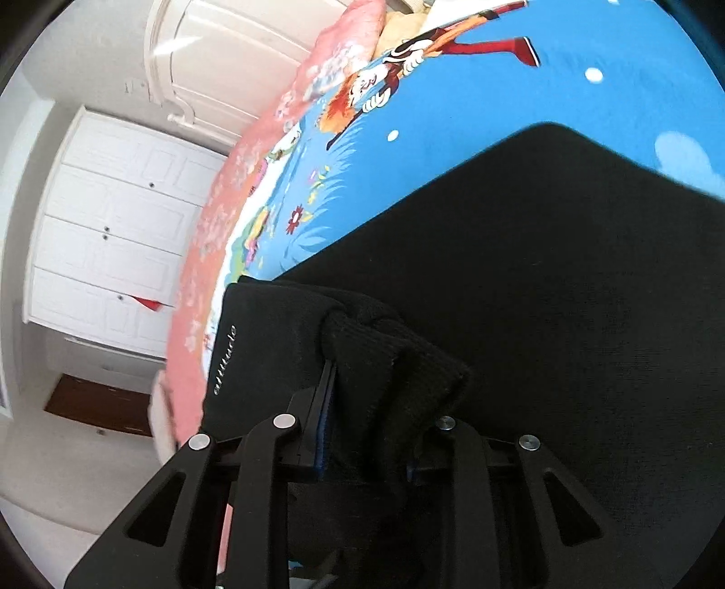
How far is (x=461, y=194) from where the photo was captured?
0.360 ft

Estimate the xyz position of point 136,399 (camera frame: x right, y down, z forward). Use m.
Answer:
(-1.975, 0.851, 1.675)

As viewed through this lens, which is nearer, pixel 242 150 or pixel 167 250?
pixel 242 150

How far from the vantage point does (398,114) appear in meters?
0.20

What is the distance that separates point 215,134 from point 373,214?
1.68 metres

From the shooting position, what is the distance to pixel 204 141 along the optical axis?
145.6 cm

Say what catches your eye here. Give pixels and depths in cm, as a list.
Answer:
- blue cartoon-print bed cover (453,109): 15.6 cm

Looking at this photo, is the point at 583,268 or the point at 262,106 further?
the point at 262,106

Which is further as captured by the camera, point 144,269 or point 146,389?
point 146,389

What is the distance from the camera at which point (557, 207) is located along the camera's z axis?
75 millimetres

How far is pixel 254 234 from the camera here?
47.0 centimetres

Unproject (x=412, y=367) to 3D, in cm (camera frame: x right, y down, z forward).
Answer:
(1.7, 2.4, 9.6)

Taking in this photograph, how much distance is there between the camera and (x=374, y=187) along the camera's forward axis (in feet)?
0.66

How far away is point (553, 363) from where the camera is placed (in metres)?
0.07

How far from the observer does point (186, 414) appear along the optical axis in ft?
2.47

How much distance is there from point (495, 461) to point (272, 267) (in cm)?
31.1

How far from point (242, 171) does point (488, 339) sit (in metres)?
1.03

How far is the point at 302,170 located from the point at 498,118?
27.5 centimetres
